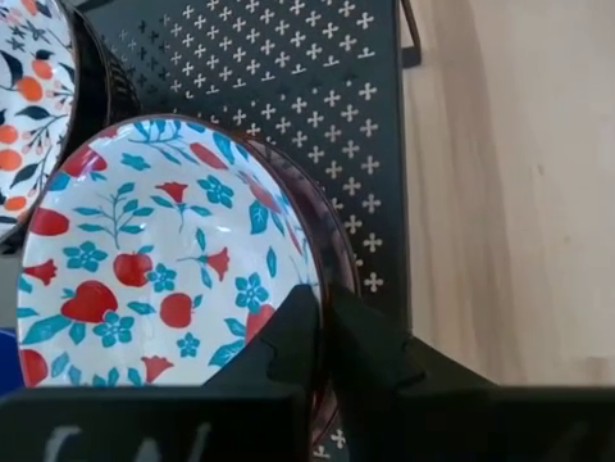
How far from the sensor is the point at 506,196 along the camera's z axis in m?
0.278

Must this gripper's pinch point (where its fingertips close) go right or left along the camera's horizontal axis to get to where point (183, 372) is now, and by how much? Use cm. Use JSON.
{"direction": "left", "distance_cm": 4.9}

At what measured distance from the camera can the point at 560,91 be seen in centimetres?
27.2

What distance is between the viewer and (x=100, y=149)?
129 mm

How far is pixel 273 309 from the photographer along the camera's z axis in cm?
13.7

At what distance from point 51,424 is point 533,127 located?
0.306m

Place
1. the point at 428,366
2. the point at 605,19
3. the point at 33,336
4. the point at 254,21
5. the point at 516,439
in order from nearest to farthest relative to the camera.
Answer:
the point at 516,439 < the point at 428,366 < the point at 33,336 < the point at 254,21 < the point at 605,19

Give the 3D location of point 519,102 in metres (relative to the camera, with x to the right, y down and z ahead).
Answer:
(0.139, -0.085, 0.280)

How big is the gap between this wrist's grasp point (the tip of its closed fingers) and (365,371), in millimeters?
41

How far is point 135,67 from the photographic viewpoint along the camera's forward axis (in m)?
0.228

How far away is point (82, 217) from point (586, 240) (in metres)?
0.275

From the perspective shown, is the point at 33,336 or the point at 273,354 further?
the point at 33,336

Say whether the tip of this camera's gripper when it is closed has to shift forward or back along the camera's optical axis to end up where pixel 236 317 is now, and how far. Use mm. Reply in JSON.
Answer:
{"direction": "forward", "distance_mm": 34}

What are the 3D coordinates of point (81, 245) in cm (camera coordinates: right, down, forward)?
(-8.2, 0.5, 14.5)

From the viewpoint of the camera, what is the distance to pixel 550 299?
0.867ft

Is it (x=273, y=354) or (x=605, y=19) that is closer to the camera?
(x=273, y=354)

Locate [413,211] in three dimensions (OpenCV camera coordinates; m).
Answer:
(0.075, -0.014, 0.300)

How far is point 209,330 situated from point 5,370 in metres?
0.149

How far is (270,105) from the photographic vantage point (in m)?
0.193

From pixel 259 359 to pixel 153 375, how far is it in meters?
0.101

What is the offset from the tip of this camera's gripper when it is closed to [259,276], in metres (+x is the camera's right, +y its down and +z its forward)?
(-0.020, -0.005, 0.030)

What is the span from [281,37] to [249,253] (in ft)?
0.365

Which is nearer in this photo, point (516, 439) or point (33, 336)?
point (516, 439)

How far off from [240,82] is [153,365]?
0.442ft

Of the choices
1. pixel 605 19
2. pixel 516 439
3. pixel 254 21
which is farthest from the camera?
pixel 605 19

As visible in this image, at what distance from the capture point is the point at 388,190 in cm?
17.0

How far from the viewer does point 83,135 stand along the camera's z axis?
0.154m
